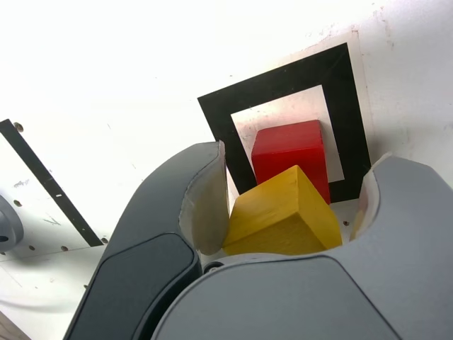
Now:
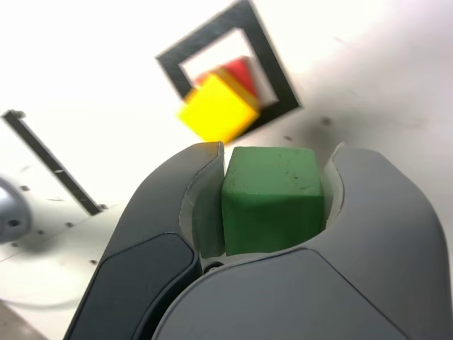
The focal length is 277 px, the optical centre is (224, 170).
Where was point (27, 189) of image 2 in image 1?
[20, 205]
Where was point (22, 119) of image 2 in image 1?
[19, 132]
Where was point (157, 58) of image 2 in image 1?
[201, 100]
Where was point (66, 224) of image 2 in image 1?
[61, 247]
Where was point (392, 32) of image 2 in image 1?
out of view
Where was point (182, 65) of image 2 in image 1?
[231, 115]
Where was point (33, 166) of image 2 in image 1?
[28, 182]
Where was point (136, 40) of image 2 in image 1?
[176, 71]
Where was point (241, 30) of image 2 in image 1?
[323, 89]
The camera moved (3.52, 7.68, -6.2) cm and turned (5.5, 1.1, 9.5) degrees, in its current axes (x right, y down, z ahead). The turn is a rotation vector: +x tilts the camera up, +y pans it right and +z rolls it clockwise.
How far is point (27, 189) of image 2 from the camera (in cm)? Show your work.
In image 1: (20, 205)
Lens distortion: small
Corrected for the turn = (20, 205) rotated by (-5.5, -1.1, -9.5) degrees = (18, 268)
Parallax in y = 268 - 189 = 79 px
Pixels from centre = 268 - 170 = 98 px
Depth = (focal length * move down - pixels from centre * move ahead) / parallax = (277 * 7.68 - 98 * (-6.2)) / 79 = (2127.36 - (-607.6)) / 79 = 2734.96 / 79 = 34.6 cm
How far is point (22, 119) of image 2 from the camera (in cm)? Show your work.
In image 1: (19, 132)
Lens distortion: small
Corrected for the turn = (19, 132) rotated by (-5.5, -1.1, -9.5) degrees = (10, 193)
Parallax in y = 193 - 119 = 74 px
Pixels from centre = 193 - 170 = 23 px
Depth = (focal length * move down - pixels from centre * move ahead) / parallax = (277 * 7.68 - 23 * (-6.2)) / 74 = (2127.36 - (-142.6)) / 74 = 2269.96 / 74 = 30.7 cm
